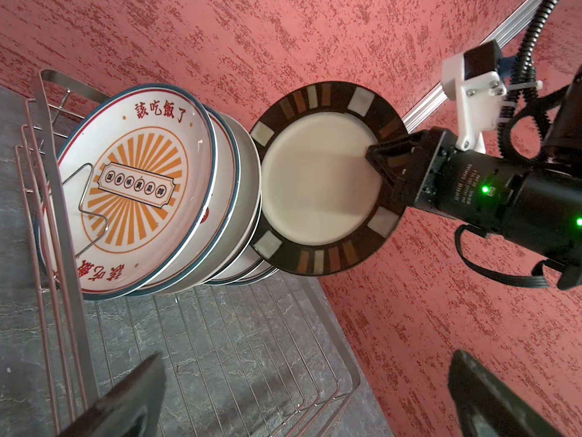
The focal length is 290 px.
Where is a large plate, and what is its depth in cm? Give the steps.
Position in the image: (331, 212)
Opposite edges: (328, 82), (330, 273)
Size in pixels = √((330 - 328)² + (273 - 82)²) = 191 px
Actual size ≈ 21.6 cm
Distance from the camera = focal length × actual size / size in pixels = 290 × 21.6 / 191 = 32.8 cm
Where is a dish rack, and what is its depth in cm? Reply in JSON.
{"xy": [264, 380], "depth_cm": 40.4}
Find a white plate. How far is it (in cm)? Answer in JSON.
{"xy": [147, 137], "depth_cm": 29.9}
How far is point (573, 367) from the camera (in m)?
0.531
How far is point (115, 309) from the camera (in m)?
0.306
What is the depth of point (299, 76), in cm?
58.8
